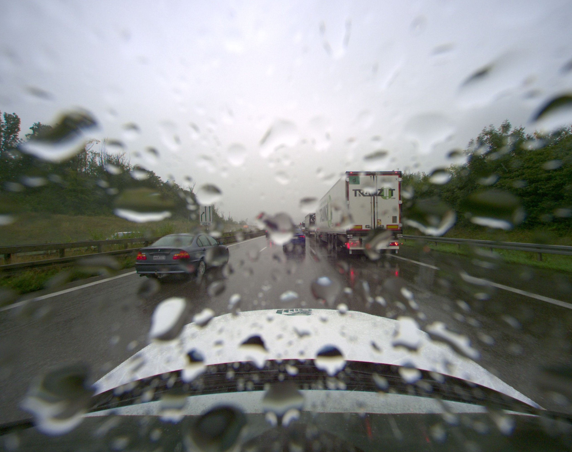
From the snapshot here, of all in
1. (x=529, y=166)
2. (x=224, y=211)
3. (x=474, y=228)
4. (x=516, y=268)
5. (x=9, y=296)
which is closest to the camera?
(x=9, y=296)

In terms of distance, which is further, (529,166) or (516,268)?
(529,166)

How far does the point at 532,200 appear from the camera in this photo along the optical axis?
12.1m

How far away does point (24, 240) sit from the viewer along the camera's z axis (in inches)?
1043

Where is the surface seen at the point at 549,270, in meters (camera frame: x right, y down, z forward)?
(8.98, 1.51, 7.22)

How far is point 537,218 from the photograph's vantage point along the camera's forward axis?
11617 millimetres

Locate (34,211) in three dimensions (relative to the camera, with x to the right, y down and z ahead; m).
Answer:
(-46.87, -2.72, 42.04)

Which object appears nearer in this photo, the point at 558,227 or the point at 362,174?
the point at 362,174

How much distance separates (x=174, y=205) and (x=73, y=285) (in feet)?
47.1

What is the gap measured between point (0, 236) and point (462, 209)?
46.4 metres

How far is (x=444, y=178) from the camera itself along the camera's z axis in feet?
68.0

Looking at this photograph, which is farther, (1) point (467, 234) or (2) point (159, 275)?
(1) point (467, 234)

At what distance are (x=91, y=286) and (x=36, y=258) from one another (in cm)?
289

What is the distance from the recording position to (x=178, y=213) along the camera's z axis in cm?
2019

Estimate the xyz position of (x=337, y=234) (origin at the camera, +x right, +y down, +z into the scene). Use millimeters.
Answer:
(2403, 383, 10174)

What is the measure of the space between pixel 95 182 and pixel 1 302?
8100 cm

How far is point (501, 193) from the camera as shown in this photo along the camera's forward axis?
1317 cm

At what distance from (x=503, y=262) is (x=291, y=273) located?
11063mm

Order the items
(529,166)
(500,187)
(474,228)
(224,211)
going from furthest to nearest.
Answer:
(224,211)
(474,228)
(500,187)
(529,166)

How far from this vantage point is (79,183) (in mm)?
53480

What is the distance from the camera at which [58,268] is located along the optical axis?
675 centimetres

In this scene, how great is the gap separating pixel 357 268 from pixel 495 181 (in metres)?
13.1

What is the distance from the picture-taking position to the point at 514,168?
1272 centimetres
